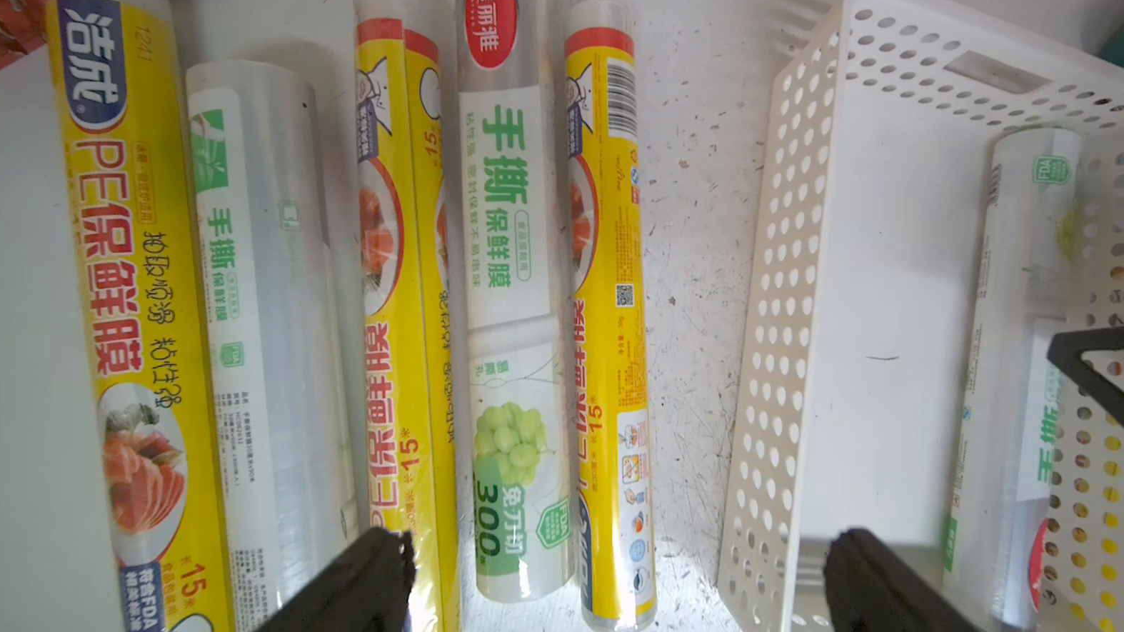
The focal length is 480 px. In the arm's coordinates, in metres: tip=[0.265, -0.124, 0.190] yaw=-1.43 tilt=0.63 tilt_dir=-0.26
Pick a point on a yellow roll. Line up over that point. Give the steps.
Yellow roll: pixel (608, 300)
Going straight down, the gripper lands at: (541, 426)
Error right in the picture: about 0.033 m
Error up in the picture: about 0.056 m
Picture right, in the arm's axes = (cos(yaw), sin(yaw)) = (cos(-1.43), sin(-1.43)) = (0.140, -0.990)
Picture up, in the arm's axes = (-sin(yaw), cos(yaw)) = (0.990, 0.140)
Move = error right * picture right + error up * picture up = 0.033 * (0.140, -0.990) + 0.056 * (0.990, 0.140) = (0.060, -0.025) m
Goal = tip + move = (0.265, -0.124) + (0.060, -0.025) = (0.325, -0.149) m
Length of the move = sqrt(0.060^2 + (-0.025)^2) = 0.065 m
Already lined up (within 0.02 m)? 0.065 >= 0.02, so no
